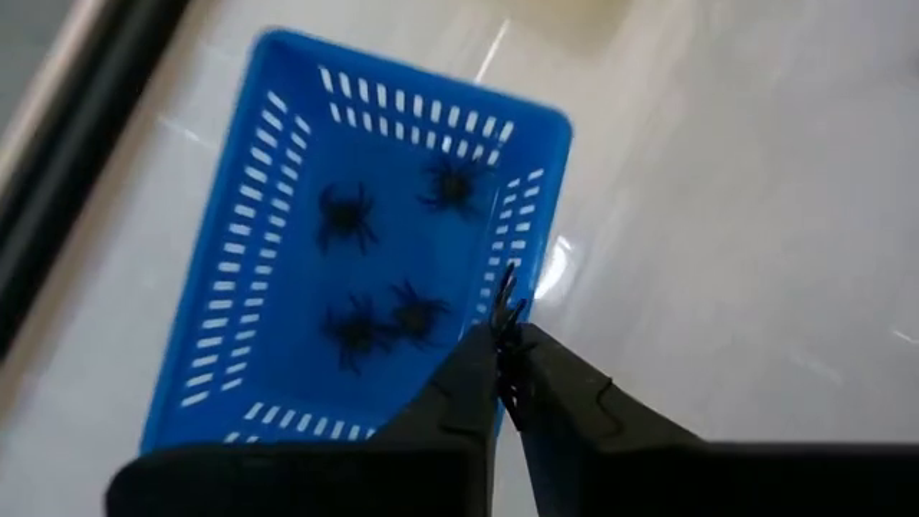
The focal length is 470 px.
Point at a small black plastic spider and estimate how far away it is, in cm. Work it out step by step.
Position in the image: (355, 331)
Edge pixels: (337, 343), (378, 321)
Span in pixels = √((378 − 337)² + (343 − 321)²) = 47 px
Physical span ≈ 2.0 cm
Distance from the camera = focal length × physical span / span in pixels = 470 × 2.0 / 47 = 20.0 cm
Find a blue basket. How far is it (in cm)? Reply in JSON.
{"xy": [349, 119], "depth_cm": 20.1}
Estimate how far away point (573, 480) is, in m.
0.063
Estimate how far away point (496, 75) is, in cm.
22.1
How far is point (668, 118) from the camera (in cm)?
22.8
